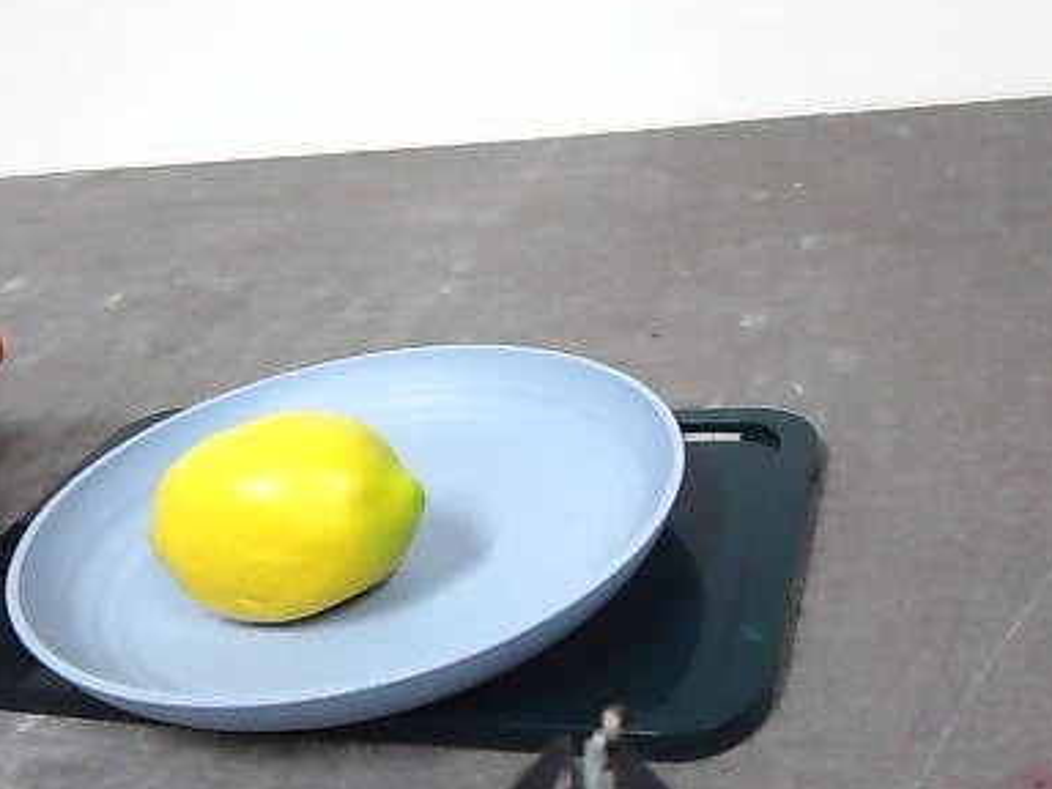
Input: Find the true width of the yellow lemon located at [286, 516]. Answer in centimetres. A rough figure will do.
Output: 7 centimetres
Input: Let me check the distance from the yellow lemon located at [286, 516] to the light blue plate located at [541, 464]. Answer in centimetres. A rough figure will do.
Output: 10 centimetres
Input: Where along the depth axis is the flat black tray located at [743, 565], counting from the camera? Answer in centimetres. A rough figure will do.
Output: 36 centimetres
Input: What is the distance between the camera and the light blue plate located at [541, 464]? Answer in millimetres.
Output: 408 millimetres
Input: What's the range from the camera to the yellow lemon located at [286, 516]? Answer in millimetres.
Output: 331 millimetres
